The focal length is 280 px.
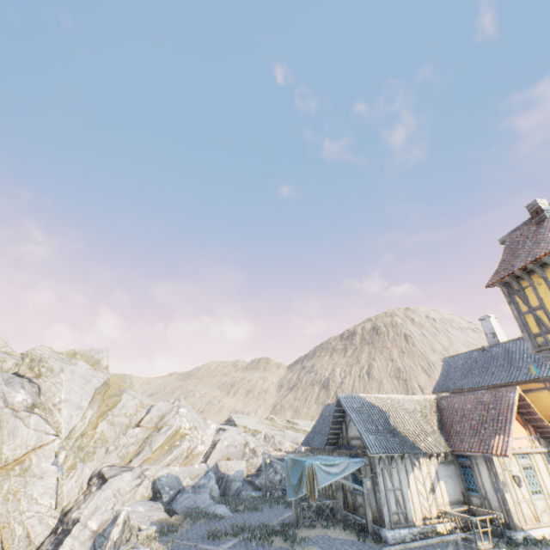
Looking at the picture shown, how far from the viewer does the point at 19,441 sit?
18.8 m

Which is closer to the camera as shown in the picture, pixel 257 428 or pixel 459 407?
pixel 459 407

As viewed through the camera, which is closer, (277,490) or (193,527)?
(193,527)

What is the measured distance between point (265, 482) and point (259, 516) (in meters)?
4.63

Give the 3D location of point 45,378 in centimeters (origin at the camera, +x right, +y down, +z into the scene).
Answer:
(-1959, 883, 2344)

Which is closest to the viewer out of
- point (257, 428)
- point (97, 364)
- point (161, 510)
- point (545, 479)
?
point (545, 479)

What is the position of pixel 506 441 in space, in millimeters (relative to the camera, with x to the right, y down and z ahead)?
(11146, 8003, 13234)

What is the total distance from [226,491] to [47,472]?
41.4 ft

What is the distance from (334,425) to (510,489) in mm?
8721

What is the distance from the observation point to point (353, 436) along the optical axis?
16.6m

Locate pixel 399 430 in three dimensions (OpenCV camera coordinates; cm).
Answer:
(717, 901, 1588)

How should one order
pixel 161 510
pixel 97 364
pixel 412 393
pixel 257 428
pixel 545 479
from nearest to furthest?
pixel 545 479
pixel 161 510
pixel 97 364
pixel 257 428
pixel 412 393

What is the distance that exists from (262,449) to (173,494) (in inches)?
409

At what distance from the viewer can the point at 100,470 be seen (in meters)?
20.4

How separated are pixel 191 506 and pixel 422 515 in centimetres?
1355

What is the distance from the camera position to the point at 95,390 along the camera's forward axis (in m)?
25.5

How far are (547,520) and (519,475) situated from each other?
8.80ft

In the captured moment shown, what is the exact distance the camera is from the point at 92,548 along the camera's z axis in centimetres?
1586

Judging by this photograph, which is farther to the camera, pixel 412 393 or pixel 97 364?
pixel 412 393

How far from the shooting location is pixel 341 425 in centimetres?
1777

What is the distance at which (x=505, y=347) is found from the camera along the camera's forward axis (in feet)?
66.0

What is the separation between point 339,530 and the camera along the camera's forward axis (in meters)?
14.1

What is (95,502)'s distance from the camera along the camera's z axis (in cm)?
1788
